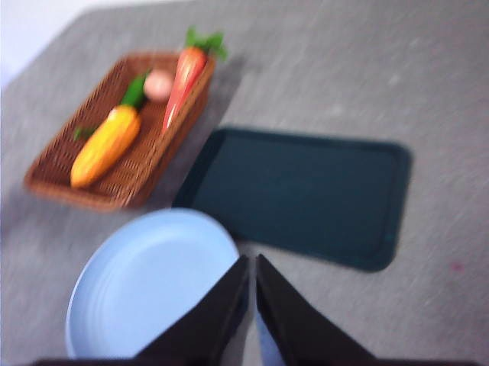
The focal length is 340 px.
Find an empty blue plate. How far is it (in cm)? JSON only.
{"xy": [153, 279], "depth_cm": 39.6}
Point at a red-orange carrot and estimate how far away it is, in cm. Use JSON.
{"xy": [179, 85], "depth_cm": 49.9}
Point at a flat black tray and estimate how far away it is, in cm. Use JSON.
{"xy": [297, 194], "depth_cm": 40.6}
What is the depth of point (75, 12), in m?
0.946
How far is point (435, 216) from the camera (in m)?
0.350
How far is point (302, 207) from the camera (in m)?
0.394
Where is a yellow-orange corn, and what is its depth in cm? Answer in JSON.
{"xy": [105, 145], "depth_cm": 49.1}
